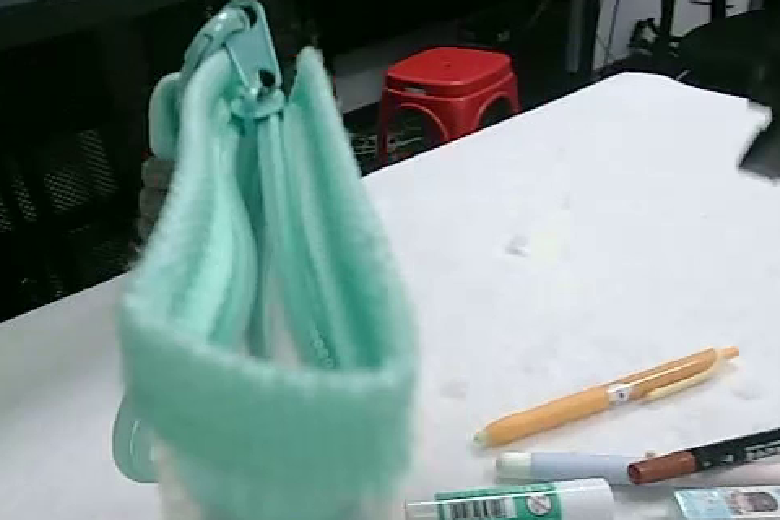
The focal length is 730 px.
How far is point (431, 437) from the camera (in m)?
0.345
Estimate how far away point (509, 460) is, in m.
0.319
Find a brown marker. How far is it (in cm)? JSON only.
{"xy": [759, 446], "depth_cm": 29.7}
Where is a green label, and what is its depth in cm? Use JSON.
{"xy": [507, 511], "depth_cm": 29.1}
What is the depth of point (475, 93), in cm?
180.7
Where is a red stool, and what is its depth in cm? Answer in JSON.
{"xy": [449, 83], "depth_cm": 179.6}
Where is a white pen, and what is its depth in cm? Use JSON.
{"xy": [511, 465], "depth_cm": 31.8}
